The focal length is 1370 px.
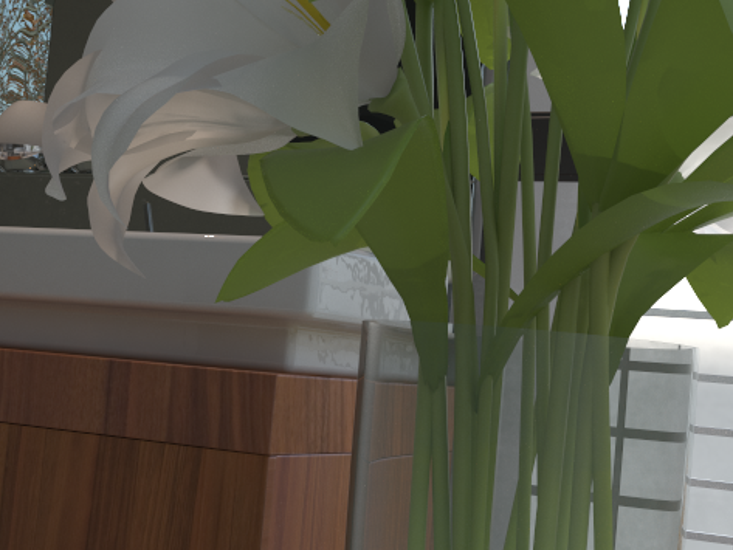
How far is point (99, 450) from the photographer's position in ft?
4.94

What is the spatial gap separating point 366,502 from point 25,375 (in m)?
1.09

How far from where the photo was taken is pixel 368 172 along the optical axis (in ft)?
1.33

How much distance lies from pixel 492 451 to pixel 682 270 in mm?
133

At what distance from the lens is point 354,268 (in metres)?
1.55

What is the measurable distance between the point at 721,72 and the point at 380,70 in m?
0.13

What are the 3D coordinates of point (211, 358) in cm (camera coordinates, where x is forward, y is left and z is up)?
(158, 18, -10)

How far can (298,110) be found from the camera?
436 millimetres

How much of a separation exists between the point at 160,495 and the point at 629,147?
3.43 ft

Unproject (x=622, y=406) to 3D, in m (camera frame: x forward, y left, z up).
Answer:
(0.51, -0.10, -0.05)

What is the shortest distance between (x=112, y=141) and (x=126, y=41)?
77 millimetres

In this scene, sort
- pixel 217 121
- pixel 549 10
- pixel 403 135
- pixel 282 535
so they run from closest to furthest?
1. pixel 403 135
2. pixel 549 10
3. pixel 217 121
4. pixel 282 535

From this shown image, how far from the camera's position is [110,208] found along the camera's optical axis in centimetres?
50

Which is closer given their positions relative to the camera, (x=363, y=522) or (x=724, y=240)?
(x=363, y=522)

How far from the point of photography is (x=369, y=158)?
1.37ft

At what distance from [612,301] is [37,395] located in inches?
44.4

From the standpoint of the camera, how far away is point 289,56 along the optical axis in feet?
1.50

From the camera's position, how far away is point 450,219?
56 centimetres

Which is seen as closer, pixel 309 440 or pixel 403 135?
pixel 403 135

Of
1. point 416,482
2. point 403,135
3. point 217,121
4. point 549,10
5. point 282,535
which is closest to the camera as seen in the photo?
point 403,135

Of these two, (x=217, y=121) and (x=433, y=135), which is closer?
(x=433, y=135)

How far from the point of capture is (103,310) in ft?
5.44

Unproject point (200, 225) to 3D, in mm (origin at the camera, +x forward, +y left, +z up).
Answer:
(2041, 246, 74)
